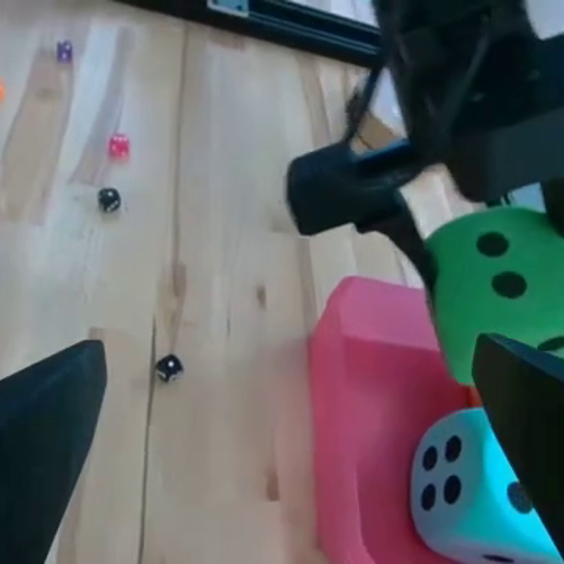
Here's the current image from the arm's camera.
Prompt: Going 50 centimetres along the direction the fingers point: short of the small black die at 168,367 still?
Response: No

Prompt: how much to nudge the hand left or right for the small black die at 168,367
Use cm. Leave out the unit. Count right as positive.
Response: -6.8

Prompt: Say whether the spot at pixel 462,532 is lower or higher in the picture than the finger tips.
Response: Lower

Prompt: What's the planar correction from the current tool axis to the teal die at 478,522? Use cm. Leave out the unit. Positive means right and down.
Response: [11.7, 17.4]

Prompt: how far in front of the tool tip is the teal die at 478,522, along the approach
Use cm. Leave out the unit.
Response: 12.6

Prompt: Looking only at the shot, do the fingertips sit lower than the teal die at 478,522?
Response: No

